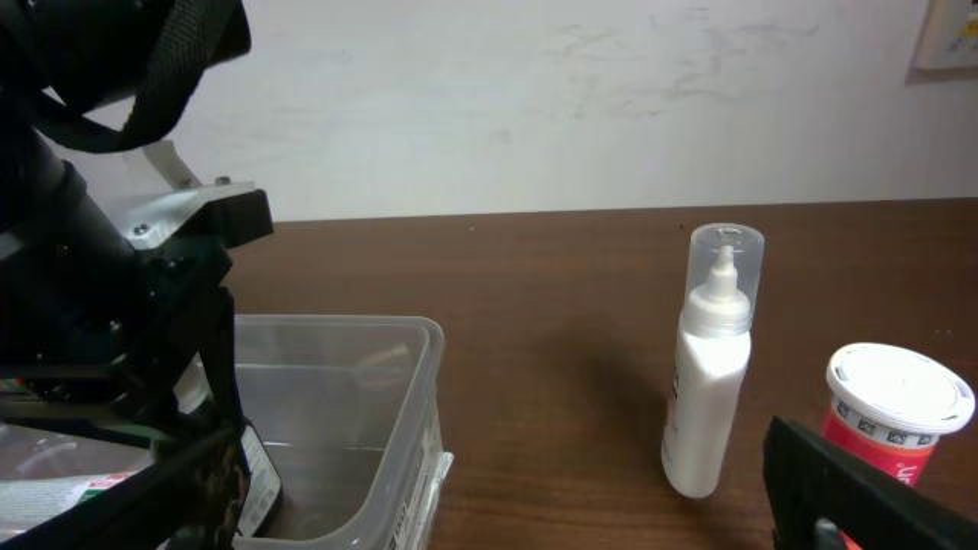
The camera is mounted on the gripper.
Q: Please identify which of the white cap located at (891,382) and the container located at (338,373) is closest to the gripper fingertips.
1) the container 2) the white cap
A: 2) the white cap
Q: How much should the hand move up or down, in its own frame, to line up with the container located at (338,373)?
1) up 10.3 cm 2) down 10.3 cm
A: 2) down 10.3 cm
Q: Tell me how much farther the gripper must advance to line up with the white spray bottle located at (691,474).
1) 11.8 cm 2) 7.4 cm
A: 1) 11.8 cm
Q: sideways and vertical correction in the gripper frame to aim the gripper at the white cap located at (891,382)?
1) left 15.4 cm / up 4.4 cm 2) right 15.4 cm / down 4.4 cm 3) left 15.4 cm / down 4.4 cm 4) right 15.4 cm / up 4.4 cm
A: 2) right 15.4 cm / down 4.4 cm
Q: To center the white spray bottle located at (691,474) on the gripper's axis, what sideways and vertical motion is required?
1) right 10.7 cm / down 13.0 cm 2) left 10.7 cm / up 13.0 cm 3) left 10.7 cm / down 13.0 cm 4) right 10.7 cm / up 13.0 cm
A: 1) right 10.7 cm / down 13.0 cm
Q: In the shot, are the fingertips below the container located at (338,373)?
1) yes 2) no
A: 1) yes
